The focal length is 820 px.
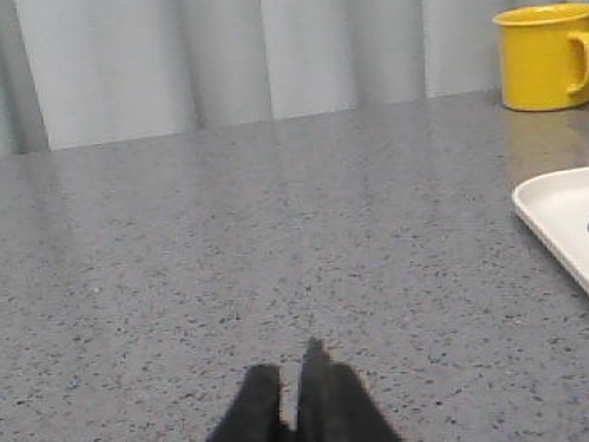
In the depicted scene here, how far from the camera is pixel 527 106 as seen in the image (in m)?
0.626

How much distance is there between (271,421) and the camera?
10.2 centimetres

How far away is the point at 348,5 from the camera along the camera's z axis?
690 mm

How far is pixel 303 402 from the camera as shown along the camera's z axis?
0.119 meters

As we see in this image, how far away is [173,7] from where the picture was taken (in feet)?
2.235

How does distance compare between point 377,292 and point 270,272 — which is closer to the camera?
point 377,292

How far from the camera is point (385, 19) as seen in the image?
0.698 m

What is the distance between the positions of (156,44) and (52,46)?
0.275 ft

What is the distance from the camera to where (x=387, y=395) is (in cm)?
28.7

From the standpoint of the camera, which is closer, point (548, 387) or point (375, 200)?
point (548, 387)

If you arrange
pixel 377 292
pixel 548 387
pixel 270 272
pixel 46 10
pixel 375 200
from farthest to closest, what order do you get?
pixel 46 10, pixel 375 200, pixel 270 272, pixel 377 292, pixel 548 387

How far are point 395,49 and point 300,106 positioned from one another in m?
0.095

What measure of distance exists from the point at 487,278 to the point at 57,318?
20.1 centimetres

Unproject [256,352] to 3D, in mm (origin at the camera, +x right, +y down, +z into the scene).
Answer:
(-15, 53, 330)

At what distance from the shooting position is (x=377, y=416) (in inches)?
3.94

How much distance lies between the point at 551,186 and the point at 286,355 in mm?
192

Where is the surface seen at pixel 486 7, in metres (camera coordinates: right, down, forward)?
(0.161, -0.179, 0.694)

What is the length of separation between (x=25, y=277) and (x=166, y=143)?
10.59 inches

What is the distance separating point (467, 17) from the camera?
695 mm

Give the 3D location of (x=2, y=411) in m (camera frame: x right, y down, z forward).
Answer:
(-0.112, 0.073, 0.317)

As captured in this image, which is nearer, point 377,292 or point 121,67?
point 377,292

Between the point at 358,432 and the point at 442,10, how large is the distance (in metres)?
0.640

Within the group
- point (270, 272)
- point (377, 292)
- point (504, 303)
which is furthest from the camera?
point (270, 272)
